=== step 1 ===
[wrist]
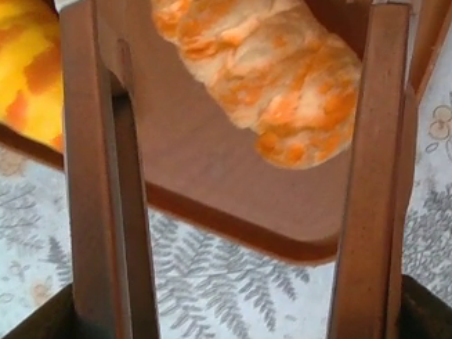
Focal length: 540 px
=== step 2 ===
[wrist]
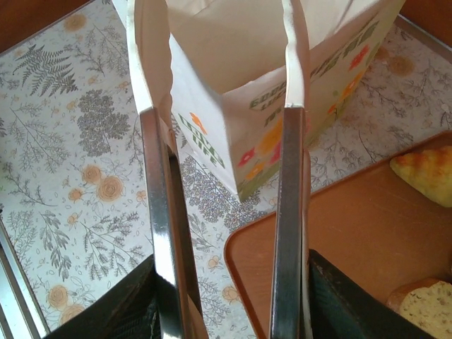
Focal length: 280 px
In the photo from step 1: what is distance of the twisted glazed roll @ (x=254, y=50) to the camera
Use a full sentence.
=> In camera coordinates, the twisted glazed roll @ (x=254, y=50) has a depth of 8.7 inches.
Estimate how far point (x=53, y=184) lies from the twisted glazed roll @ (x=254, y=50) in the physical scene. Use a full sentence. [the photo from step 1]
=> The distance from the twisted glazed roll @ (x=254, y=50) to point (x=53, y=184) is 6.0 inches.
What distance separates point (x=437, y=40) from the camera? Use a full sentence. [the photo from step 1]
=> Point (x=437, y=40) is at a depth of 9.4 inches.
